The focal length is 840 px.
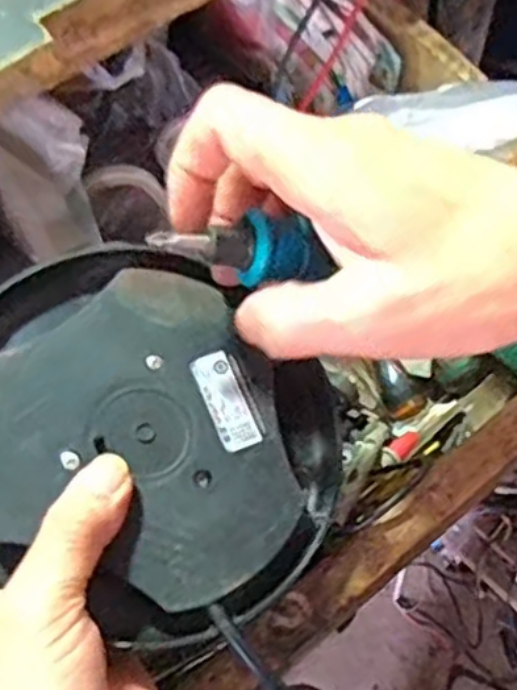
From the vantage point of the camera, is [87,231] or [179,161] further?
[87,231]

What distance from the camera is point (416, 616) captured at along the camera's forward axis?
1.03m

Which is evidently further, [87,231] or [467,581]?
[467,581]

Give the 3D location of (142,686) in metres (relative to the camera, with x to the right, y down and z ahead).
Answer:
(-0.042, 0.122, 0.291)

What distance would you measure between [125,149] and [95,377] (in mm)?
243

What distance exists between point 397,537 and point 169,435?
0.10m

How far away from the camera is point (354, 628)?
1.03 m

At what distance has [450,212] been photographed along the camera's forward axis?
262 millimetres

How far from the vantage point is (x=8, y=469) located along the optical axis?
297 millimetres

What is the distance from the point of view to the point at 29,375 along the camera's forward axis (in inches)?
12.20

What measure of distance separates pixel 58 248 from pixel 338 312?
0.23 m

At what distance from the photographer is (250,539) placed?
0.31 m

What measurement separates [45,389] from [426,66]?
289 millimetres

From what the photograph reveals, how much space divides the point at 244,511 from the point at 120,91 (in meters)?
0.28

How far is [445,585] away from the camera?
1032 millimetres

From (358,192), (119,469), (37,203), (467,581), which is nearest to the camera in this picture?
(358,192)

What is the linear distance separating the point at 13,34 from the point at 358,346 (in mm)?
199

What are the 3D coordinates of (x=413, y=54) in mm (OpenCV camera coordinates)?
(84, -157, 476)

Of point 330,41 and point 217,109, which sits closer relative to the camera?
point 217,109

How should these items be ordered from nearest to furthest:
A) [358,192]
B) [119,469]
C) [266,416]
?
[358,192] < [119,469] < [266,416]

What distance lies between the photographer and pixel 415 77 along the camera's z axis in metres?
0.48

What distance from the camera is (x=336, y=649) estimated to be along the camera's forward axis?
1017mm

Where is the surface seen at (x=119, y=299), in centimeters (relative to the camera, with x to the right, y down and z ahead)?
(-5.5, -1.7, 33.0)
